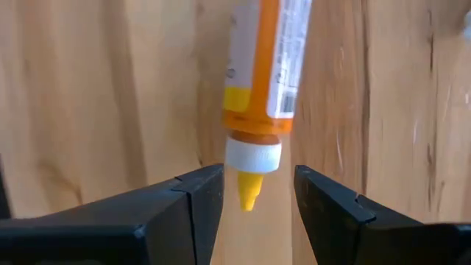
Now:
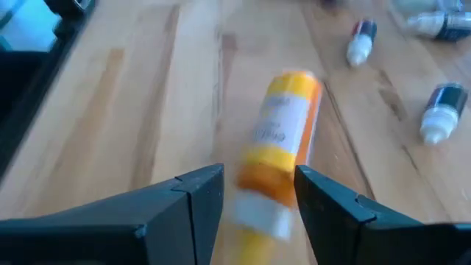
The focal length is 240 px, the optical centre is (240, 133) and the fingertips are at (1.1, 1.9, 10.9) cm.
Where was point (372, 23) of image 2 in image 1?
out of view
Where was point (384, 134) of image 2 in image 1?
[414, 17]
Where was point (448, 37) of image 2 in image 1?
out of view
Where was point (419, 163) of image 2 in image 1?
[438, 63]
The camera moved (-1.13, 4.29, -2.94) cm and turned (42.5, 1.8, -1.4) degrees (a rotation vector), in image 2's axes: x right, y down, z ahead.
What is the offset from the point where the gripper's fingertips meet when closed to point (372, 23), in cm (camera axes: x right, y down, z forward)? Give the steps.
Same point in image 1: out of view, so can't triangulate
Depth by eye ≈ 20.2 cm
Right of the camera = (x − centre x) × depth ÷ focal length = (372 − 240) × 20.2 ÷ 240 = 11.1 cm
Down from the camera = (y − centre y) × depth ÷ focal length = (23 − 133) × 20.2 ÷ 240 = -9.3 cm
Offset = (right, down, depth) − fingertips = (11.1, -9.3, 20.2) − (1.1, 1.9, 10.9) = (10.0, -11.2, 9.3) cm
Between the fingers? no
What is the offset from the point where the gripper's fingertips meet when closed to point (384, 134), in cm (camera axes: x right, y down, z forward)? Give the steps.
Same point in image 1: (414, 17)
Lens distortion: small
Corrected for the turn = (414, 17) rotated by (-42.5, -1.8, 1.4) degrees = (394, 209)
Disparity in y = 209 − 134 = 75 px
Pixels from centre = 209 − 133 = 76 px
Depth = (focal length × move down − pixels from centre × move ahead) ÷ disparity = (240 × 4.29 − 76 × (-2.94)) ÷ 75 = (1029.6 − (-223.44)) ÷ 75 = 1253.04 ÷ 75 = 16.7 cm
Right of the camera = (x − centre x) × depth ÷ focal length = (384 − 240) × 16.7 ÷ 240 = 10.0 cm
Down from the camera = (y − centre y) × depth ÷ focal length = (134 − 133) × 16.7 ÷ 240 = 0.1 cm
Offset = (right, down, depth) − fingertips = (10.0, 0.1, 16.7) − (1.1, 1.9, 10.9) = (8.9, -1.8, 5.8) cm
Between the fingers? no
